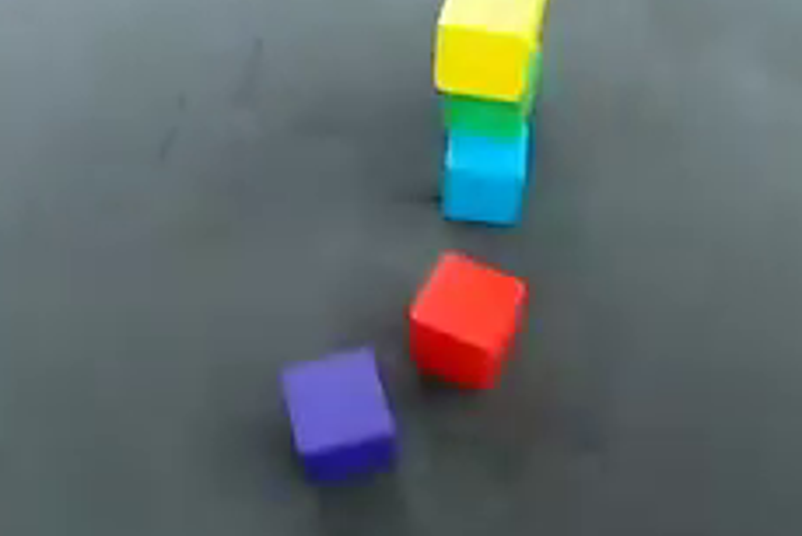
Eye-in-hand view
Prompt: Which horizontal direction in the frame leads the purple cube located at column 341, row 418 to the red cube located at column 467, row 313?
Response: right

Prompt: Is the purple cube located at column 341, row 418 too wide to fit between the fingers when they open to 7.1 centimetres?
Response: No.

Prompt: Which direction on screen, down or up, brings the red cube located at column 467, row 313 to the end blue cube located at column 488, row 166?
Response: up

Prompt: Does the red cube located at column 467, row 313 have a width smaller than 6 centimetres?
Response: Yes.

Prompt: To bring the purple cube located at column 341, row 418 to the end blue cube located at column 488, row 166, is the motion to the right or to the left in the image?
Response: right

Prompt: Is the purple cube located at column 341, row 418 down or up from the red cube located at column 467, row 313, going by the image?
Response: down

